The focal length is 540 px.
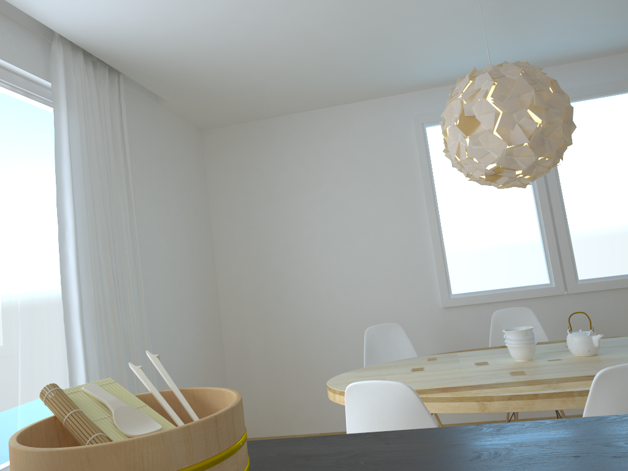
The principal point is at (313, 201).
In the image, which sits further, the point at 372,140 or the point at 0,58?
the point at 372,140

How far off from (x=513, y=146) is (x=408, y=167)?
2083 mm

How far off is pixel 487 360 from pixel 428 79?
2338 millimetres

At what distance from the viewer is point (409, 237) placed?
176 inches

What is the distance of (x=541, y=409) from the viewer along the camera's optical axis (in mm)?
2087

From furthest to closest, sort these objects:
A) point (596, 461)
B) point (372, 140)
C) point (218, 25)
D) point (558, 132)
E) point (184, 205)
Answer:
point (372, 140) > point (184, 205) > point (218, 25) > point (558, 132) > point (596, 461)

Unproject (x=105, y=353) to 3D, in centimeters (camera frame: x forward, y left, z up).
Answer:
(283, 109, -79)

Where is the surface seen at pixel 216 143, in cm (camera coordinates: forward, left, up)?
(491, 88, 52)

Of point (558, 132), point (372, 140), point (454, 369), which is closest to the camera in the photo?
point (558, 132)

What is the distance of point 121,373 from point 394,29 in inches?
99.8

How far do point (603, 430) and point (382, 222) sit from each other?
3.59 metres

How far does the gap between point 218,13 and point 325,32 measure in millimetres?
693

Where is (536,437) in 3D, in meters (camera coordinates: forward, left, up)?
(0.96, -0.39, -0.42)

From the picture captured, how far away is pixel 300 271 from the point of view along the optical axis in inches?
182

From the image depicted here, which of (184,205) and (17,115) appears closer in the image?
(17,115)

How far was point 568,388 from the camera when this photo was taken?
2.11m

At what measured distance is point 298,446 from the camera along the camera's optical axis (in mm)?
1080

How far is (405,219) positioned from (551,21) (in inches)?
71.8

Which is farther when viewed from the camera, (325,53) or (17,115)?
(325,53)

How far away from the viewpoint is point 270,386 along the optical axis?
457 cm

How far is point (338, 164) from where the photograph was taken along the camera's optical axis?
15.3 ft

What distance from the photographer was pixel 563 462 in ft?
2.74

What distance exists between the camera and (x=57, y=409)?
98cm
